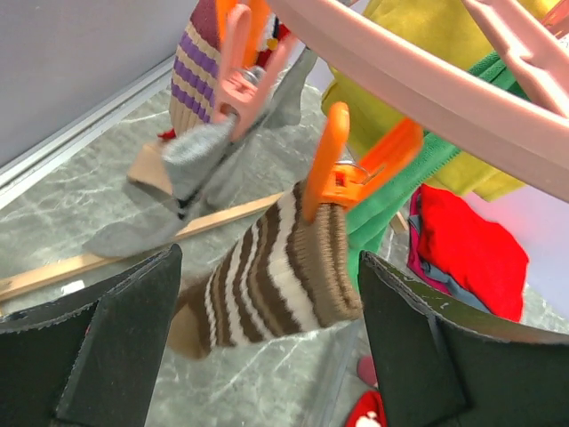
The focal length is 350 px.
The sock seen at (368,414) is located forty-three centimetres from the end effector's fingertips.
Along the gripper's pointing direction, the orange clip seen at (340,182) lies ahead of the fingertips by three centimetres.
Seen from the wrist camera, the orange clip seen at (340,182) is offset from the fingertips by three centimetres to the right.
